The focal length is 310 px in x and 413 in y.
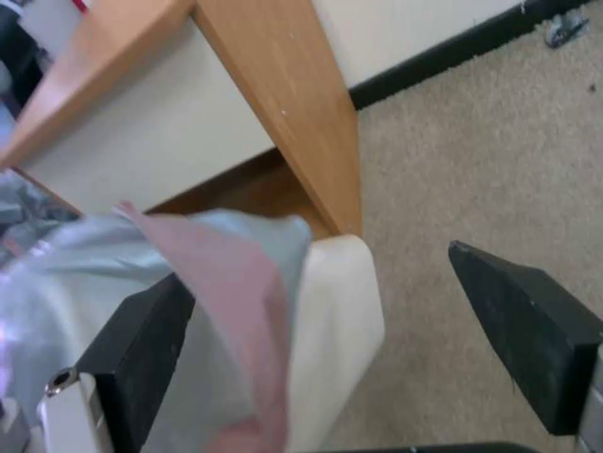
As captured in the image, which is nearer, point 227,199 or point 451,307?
point 451,307

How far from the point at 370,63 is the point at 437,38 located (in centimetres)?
14.7

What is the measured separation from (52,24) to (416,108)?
1071mm

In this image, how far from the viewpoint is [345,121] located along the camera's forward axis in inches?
26.39

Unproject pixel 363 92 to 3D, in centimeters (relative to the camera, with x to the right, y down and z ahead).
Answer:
(15.1, -24.5, 74.0)

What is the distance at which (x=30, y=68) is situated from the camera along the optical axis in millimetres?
1253

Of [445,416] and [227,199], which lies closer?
[445,416]

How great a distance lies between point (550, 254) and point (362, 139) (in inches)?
15.65

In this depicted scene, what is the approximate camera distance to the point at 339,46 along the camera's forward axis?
691mm

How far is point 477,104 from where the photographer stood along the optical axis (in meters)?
0.601

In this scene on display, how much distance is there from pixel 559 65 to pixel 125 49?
69.4 centimetres

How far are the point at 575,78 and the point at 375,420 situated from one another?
1.821 ft

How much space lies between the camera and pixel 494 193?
0.523 m

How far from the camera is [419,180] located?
0.602m

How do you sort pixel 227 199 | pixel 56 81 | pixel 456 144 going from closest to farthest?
pixel 56 81 → pixel 456 144 → pixel 227 199

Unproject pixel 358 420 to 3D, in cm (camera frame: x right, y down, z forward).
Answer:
(9.3, 23.5, 49.3)

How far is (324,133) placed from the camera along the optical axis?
0.543 metres

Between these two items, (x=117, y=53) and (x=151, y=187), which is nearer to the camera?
(x=117, y=53)

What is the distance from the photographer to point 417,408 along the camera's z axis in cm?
45.9

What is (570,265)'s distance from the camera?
1.418 feet

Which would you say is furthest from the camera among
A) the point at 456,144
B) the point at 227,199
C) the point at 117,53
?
the point at 227,199

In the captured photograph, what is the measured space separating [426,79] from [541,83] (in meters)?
0.216

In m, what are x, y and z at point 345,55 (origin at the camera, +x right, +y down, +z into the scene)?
(0.100, -0.297, 0.707)
